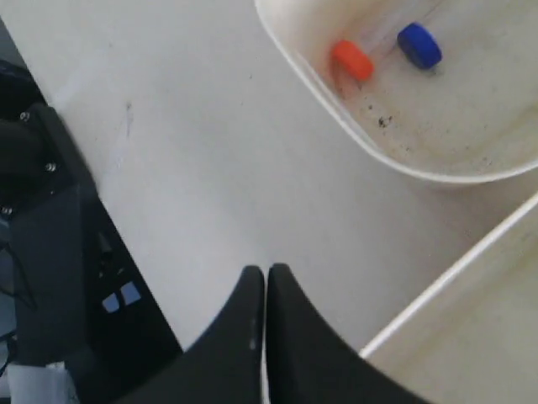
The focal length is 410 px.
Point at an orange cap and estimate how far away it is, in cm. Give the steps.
Location: (346, 52)
Edges: (336, 44), (370, 75)
Span in the image = √((370 - 336)² + (75 - 44)²) = 46 px
Real span ≈ 3.6 cm
Depth = focal length × real span / span in the image = 410 × 3.6 / 46 = 32.1 cm
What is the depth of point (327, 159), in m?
0.33
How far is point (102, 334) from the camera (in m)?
0.41
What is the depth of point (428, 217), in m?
0.30
